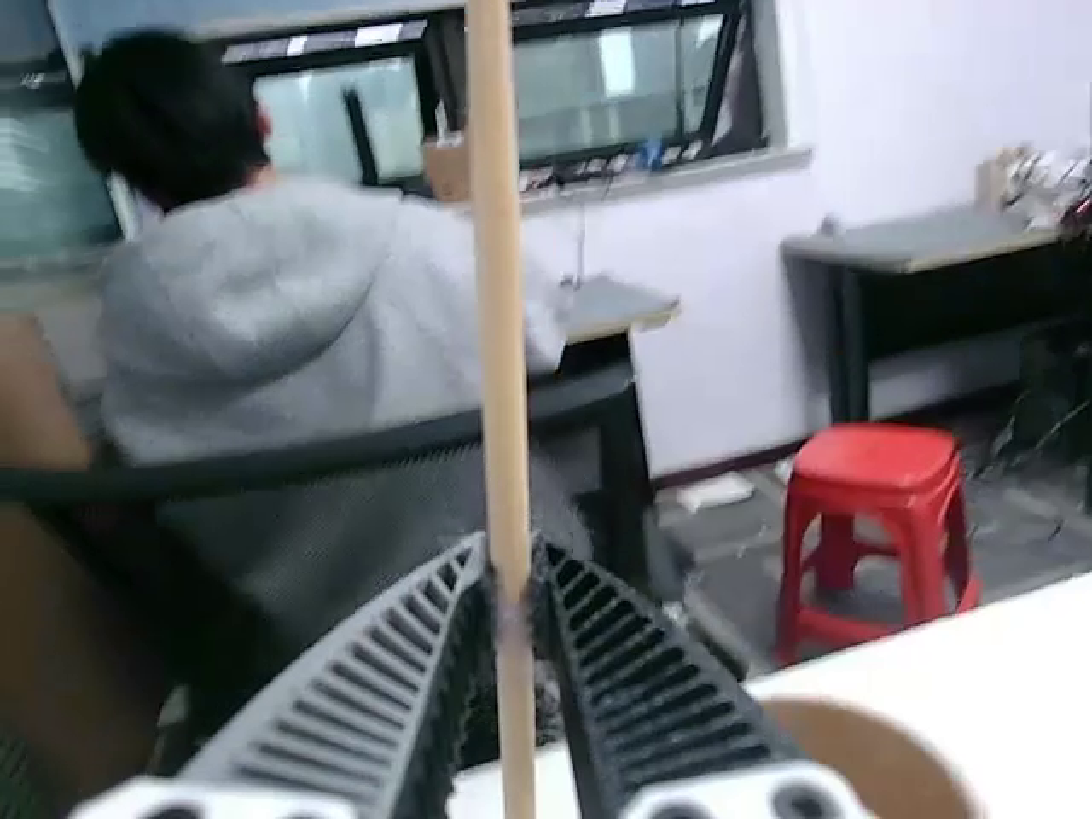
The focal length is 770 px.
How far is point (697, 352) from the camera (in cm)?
221.3
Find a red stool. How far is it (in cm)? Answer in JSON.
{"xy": [881, 514], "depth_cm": 133.5}
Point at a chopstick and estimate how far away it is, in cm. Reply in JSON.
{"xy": [495, 258], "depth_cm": 10.9}
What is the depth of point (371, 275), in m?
0.750
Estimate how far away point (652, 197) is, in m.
2.078
